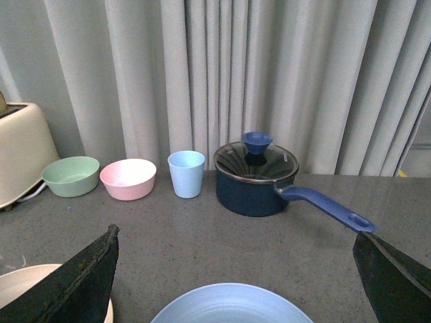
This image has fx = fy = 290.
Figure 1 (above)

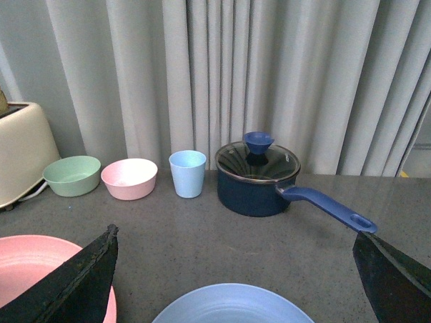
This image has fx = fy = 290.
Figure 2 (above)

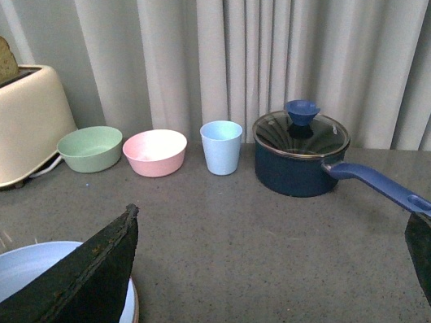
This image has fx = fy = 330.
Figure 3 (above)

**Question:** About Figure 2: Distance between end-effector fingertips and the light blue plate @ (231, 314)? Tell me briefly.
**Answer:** The fingertips are 30.5 cm from the light blue plate @ (231, 314).

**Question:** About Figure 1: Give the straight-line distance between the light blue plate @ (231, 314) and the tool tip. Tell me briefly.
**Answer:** The light blue plate @ (231, 314) is 30.7 cm away.

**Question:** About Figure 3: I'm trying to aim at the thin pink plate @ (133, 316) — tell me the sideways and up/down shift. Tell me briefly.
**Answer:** Approximately 11.9 cm left and 23.9 cm down.

